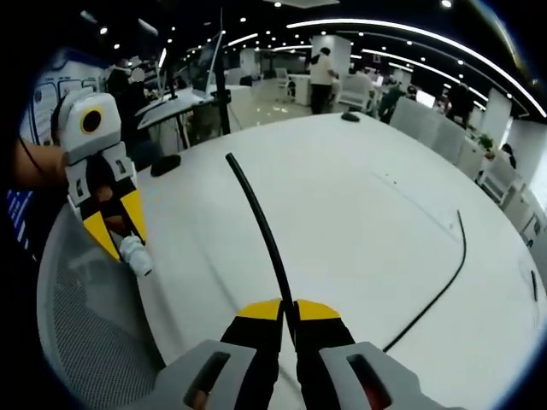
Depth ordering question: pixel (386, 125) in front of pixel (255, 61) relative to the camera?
Yes.

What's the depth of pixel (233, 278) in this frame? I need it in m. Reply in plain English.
It's about 0.238 m away.

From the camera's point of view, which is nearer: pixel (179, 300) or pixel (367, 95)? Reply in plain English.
I'd say pixel (179, 300).

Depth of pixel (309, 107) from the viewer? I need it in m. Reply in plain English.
3.388 m, roughly.

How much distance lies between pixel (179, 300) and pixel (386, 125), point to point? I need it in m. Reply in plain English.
My estimate is 1.146 m.

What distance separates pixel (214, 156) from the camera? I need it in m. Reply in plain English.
Depth: 0.473 m.

